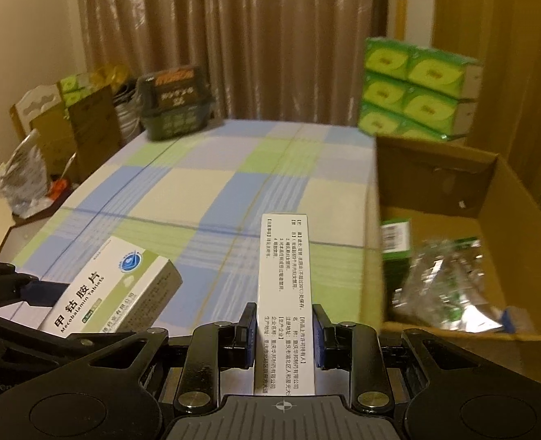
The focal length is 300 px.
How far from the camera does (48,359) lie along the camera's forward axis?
0.348ft

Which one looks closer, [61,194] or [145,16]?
[61,194]

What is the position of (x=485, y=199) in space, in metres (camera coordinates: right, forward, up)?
(0.347, 0.408, 0.039)

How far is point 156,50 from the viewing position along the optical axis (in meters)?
1.472

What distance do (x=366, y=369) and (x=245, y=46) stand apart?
5.355 feet

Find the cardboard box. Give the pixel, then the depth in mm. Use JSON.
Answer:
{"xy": [530, 241], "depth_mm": 266}

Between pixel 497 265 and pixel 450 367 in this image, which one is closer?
pixel 450 367

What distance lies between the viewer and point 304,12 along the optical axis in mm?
1244

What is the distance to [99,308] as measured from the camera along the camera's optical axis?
18.0cm

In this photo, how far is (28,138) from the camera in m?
0.900

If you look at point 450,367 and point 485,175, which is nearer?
point 450,367

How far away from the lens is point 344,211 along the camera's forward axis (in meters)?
0.473

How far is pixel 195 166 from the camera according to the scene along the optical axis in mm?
612

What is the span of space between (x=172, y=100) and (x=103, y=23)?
1446 millimetres

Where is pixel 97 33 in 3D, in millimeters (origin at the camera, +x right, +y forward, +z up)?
(-1103, 1453, 1199)

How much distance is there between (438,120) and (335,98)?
1.051 metres

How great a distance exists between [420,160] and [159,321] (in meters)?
0.414

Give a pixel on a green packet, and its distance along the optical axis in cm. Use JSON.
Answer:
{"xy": [397, 241], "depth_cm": 24.8}

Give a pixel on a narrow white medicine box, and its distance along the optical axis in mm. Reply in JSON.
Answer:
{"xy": [282, 274], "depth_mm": 131}

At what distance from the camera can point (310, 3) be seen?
1.206 metres
